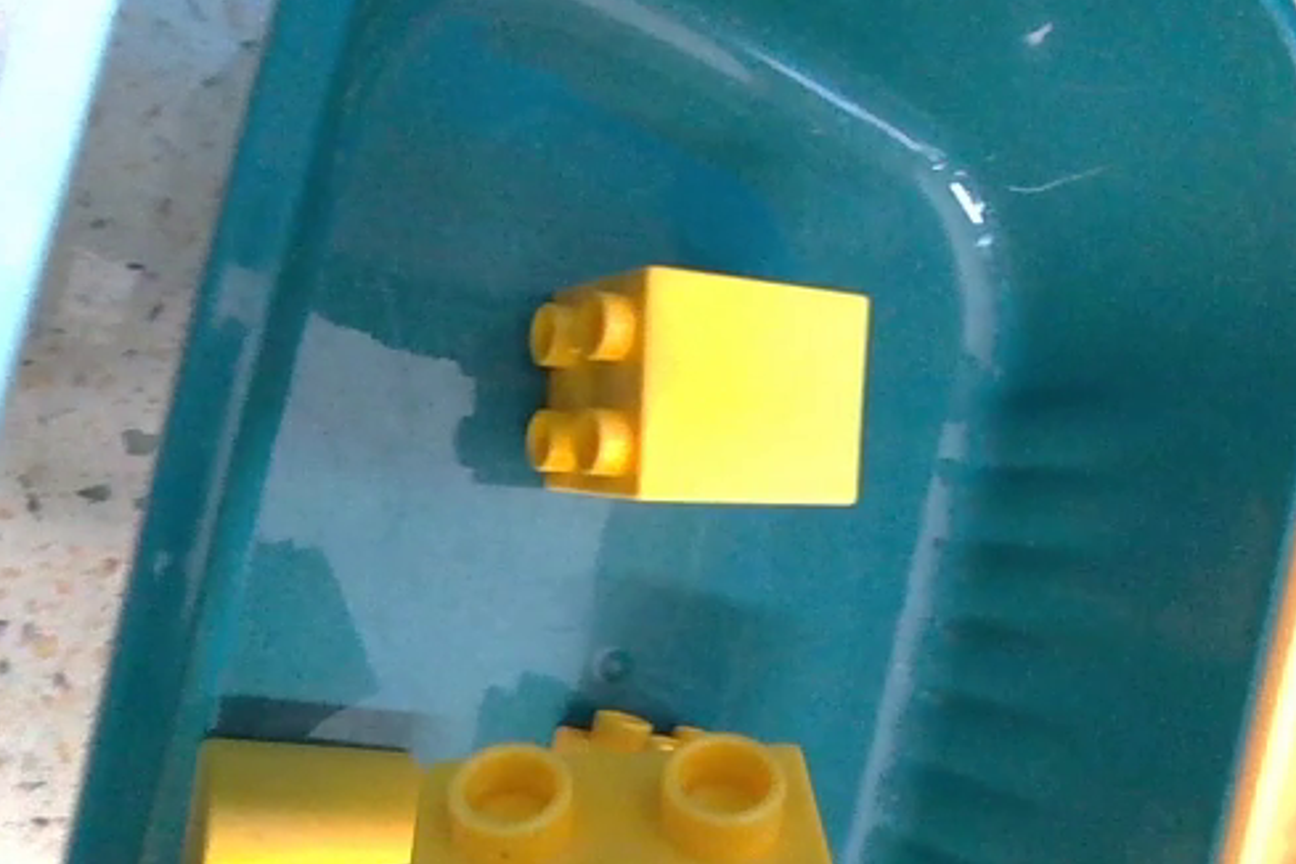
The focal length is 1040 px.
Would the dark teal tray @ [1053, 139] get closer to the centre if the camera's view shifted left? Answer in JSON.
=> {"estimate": "no"}
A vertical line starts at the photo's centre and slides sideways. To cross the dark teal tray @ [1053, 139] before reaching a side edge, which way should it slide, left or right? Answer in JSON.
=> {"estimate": "right"}
